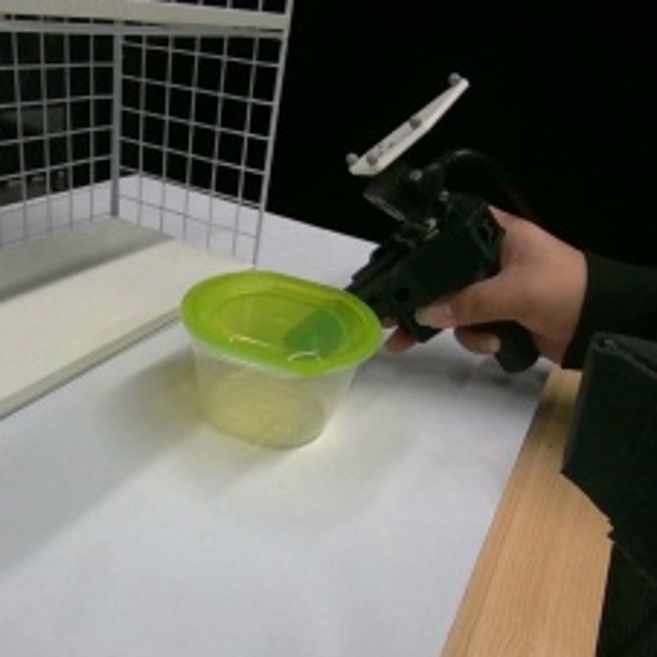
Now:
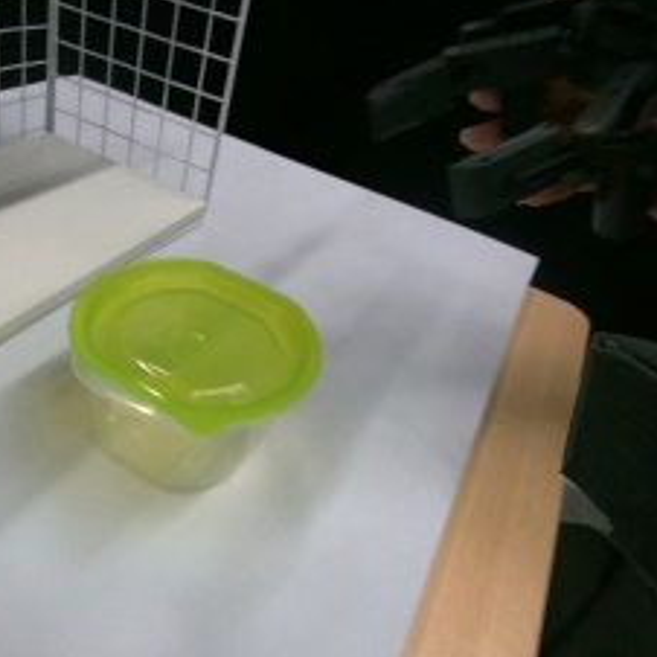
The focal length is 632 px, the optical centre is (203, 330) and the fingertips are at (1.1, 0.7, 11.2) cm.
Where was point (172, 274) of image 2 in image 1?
[248, 283]
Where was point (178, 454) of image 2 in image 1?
[273, 421]
